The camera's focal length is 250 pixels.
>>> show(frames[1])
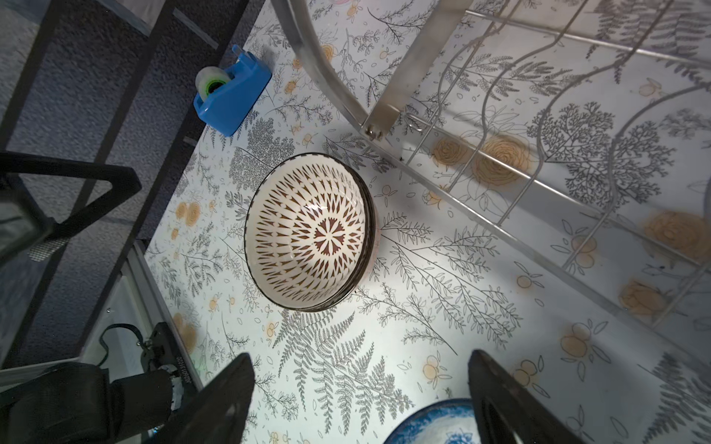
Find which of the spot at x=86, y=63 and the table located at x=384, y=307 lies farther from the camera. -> The spot at x=86, y=63
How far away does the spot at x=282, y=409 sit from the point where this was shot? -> Around 25.3 cm
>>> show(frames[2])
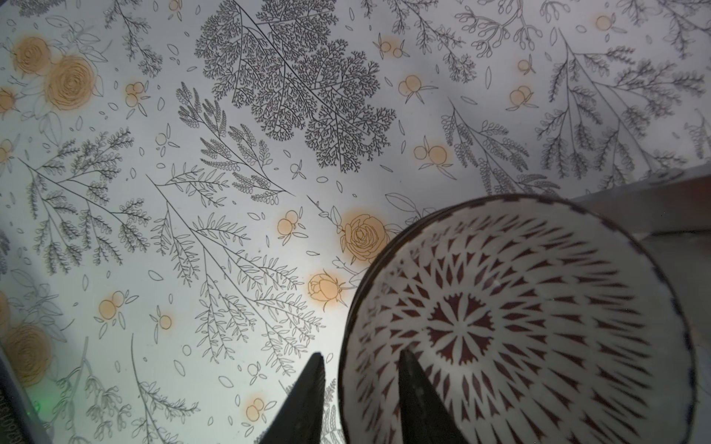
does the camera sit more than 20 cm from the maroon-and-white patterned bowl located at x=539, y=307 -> No
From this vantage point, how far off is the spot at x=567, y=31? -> Around 15.9 cm
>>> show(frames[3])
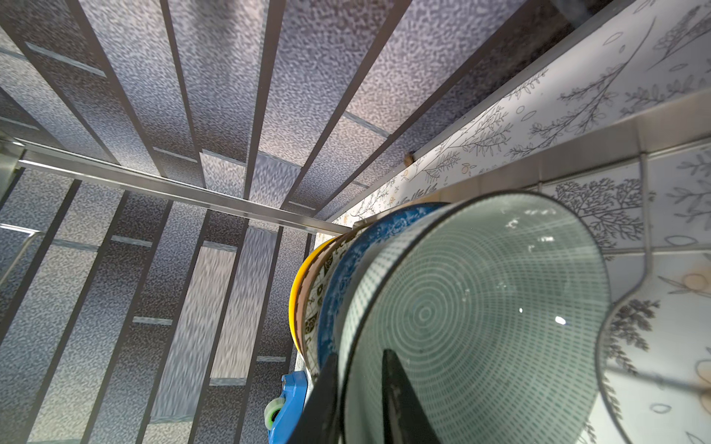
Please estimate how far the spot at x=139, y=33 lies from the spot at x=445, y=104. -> Around 34.3 cm
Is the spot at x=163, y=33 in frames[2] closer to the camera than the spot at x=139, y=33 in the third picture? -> Yes
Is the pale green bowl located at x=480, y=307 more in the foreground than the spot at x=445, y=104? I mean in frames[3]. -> Yes
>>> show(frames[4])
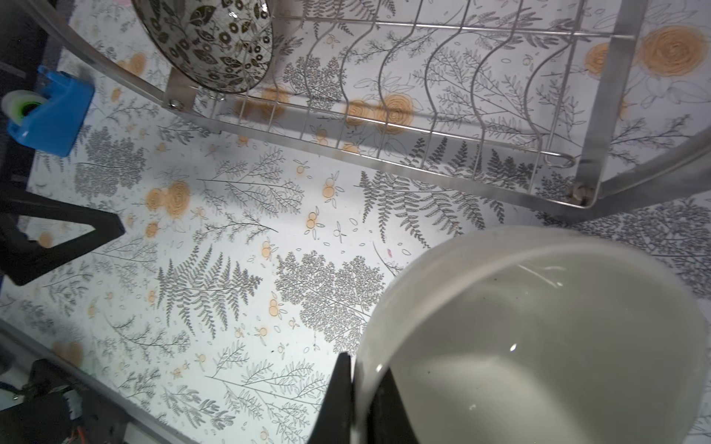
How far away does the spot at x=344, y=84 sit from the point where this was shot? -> Around 27.0 cm
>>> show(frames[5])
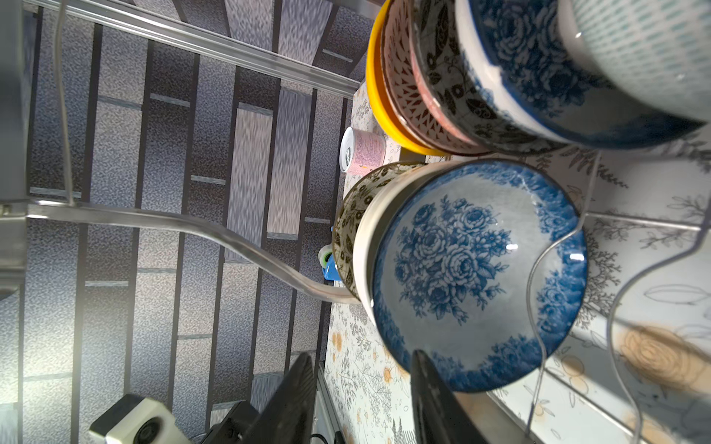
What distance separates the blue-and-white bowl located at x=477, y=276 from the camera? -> Around 17.6 cm
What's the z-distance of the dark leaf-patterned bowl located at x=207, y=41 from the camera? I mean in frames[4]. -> Around 25.5 cm
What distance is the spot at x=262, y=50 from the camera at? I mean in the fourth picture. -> Around 26.6 cm
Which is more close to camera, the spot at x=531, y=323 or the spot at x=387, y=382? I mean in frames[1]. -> The spot at x=531, y=323
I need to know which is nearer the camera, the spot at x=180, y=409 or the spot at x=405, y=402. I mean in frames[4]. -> The spot at x=405, y=402
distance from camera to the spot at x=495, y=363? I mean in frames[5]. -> Around 14.7 cm
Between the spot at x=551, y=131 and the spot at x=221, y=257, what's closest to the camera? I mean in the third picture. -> The spot at x=551, y=131
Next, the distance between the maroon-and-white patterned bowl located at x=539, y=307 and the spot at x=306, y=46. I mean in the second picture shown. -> Around 20.1 cm
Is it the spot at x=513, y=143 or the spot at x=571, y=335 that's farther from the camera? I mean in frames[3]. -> The spot at x=513, y=143
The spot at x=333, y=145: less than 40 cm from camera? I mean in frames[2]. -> Yes
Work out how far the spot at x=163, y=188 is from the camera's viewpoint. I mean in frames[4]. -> Around 33.4 cm
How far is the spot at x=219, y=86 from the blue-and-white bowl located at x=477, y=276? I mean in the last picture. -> Around 67.2 cm
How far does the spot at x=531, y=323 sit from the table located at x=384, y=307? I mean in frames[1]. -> Around 10.8 cm
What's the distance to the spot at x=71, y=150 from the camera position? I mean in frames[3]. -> Around 51.4 cm
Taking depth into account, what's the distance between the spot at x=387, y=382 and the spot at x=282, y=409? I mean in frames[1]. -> Around 12.4 cm
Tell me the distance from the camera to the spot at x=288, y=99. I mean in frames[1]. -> Around 34.7 cm
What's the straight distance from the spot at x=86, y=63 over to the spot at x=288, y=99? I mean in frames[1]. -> Around 29.9 cm
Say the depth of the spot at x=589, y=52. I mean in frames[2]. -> Around 15.7 cm
